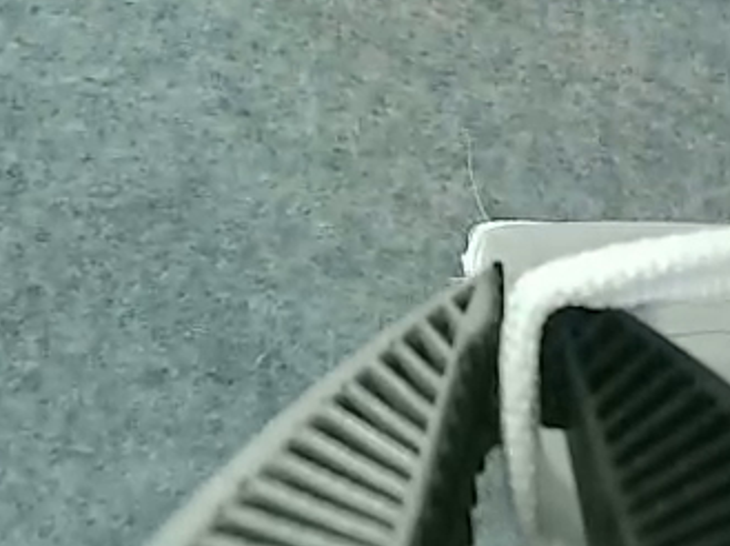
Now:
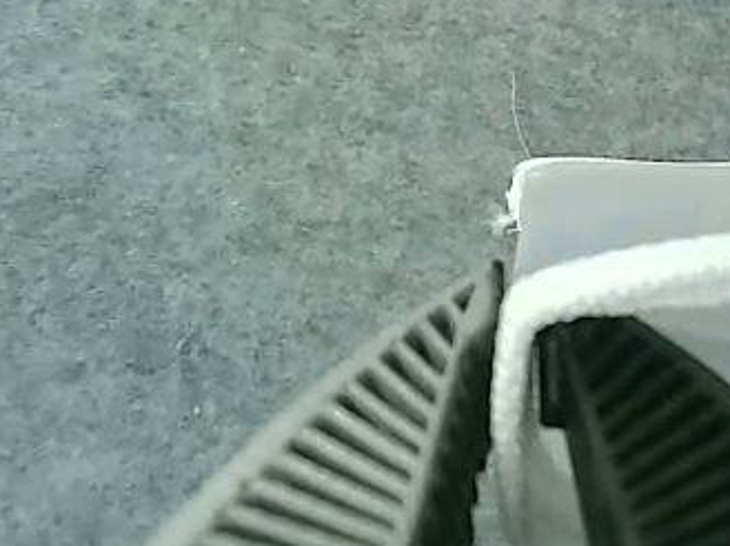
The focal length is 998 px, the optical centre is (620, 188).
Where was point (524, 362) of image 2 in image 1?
moved
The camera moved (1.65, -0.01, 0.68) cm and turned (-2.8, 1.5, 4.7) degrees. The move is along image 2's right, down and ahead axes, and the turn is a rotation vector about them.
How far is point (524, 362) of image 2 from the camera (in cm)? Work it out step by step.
In image 1: it moved, so can't triangulate
Estimated depth ≈ 12.4 cm
